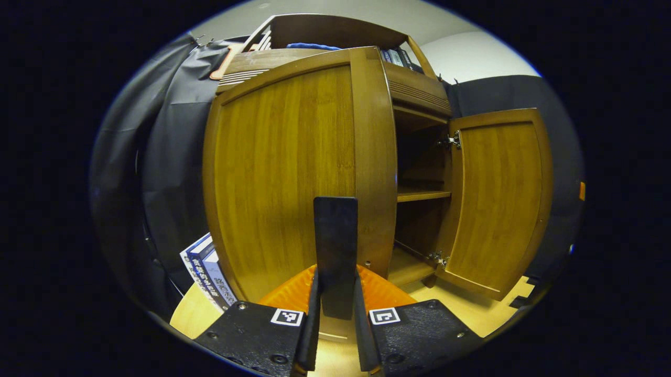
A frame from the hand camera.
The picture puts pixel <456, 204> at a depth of 34.6 centimeters.
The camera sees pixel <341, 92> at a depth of 13.5 centimeters.
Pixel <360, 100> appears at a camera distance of 12.8 centimeters.
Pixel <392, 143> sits 12.7 centimeters from the camera.
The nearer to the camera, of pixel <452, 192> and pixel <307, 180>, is pixel <307, 180>.
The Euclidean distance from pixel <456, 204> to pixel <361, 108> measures 38.1 centimeters.
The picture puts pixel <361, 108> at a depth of 12.9 centimeters.
